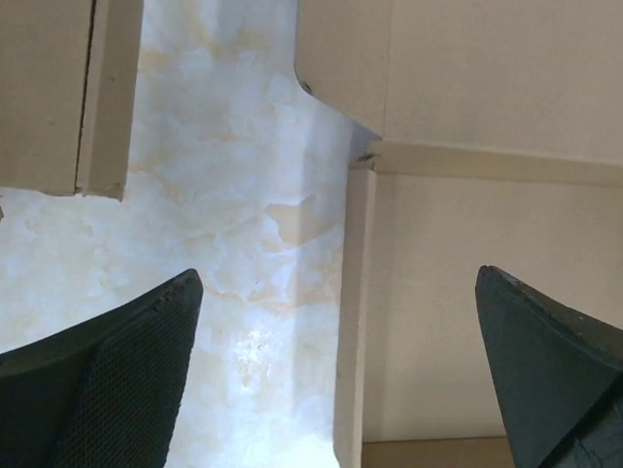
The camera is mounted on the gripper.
The TCP must translate sideways to align with the box located at (47, 13), by thirteen centimetres to the left.
In camera coordinates, the box located at (47, 13) has a depth of twenty centimetres.
